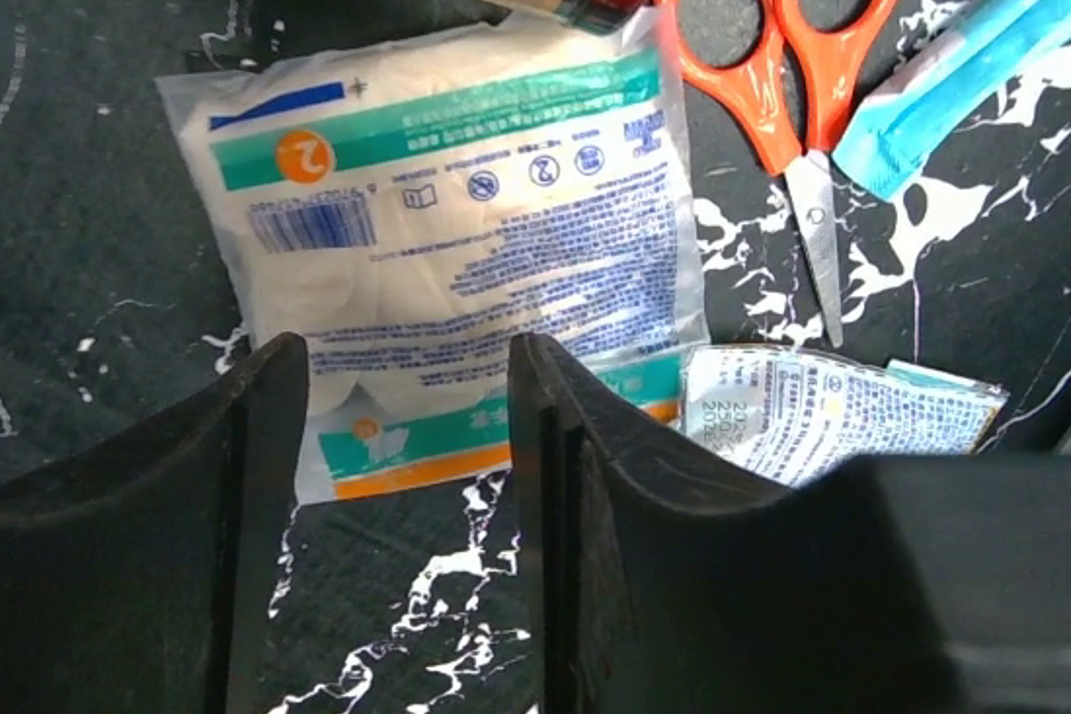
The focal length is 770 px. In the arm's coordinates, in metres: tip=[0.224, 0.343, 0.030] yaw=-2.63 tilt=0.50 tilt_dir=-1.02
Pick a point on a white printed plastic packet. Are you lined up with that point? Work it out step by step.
White printed plastic packet: at (422, 201)
Spot straight below the gripper: (407, 336)
Gap right in the picture ~ 0.004 m
Gap up in the picture ~ 0.029 m
Picture right, in the arm's axes = (cos(yaw), sin(yaw)) = (cos(-2.63), sin(-2.63)) = (-0.872, -0.490)
Picture up, in the arm's axes = (-sin(yaw), cos(yaw)) = (0.490, -0.872)
Move = gap right * picture right + gap up * picture up = 0.004 * (-0.872, -0.490) + 0.029 * (0.490, -0.872) = (0.011, -0.027) m
Target = tip + move = (0.224, 0.343) + (0.011, -0.027) = (0.235, 0.316) m
Distance to move = sqrt(0.011**2 + (-0.027)**2) = 0.029 m
Lined up (within 0.02 m)? 0.029 >= 0.02, so no
